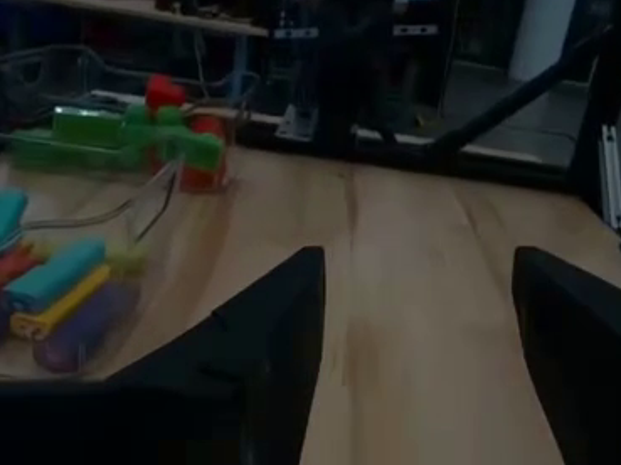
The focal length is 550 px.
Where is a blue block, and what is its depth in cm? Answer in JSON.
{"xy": [31, 293], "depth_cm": 33.2}
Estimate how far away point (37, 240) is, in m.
0.429
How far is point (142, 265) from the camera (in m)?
0.433
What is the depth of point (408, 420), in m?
0.329
